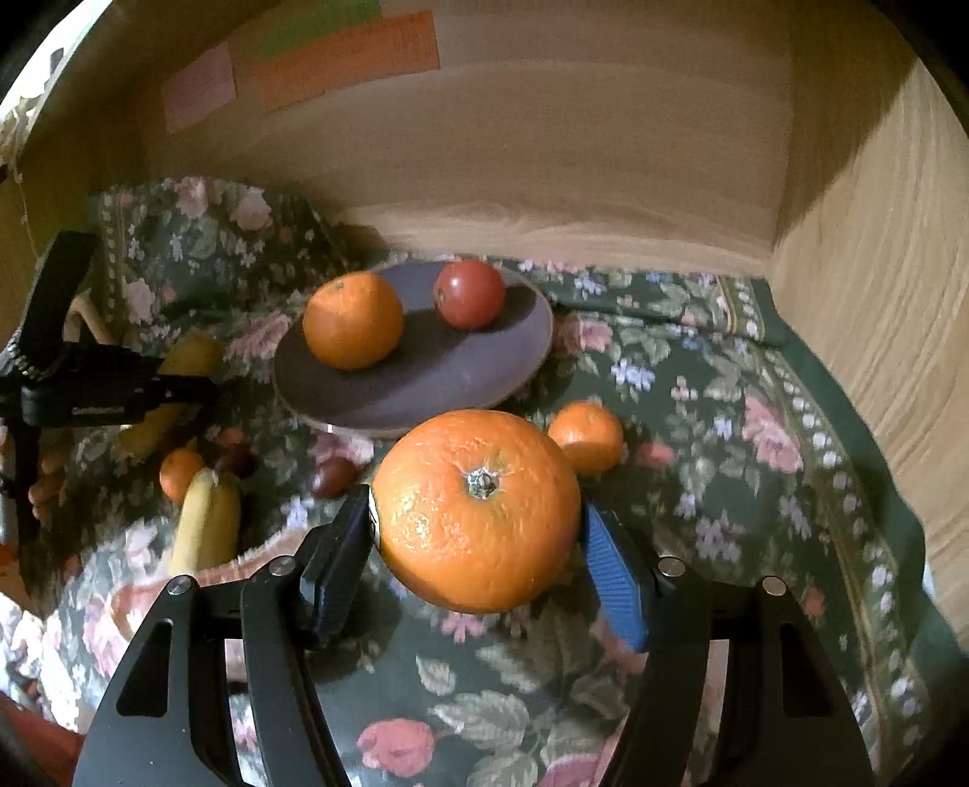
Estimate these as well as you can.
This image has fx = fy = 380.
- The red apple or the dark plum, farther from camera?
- the red apple
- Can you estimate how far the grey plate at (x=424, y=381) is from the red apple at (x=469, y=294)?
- 63 mm
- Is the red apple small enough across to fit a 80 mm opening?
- yes
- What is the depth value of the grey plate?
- 226 mm
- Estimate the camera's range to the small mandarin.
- 162 mm
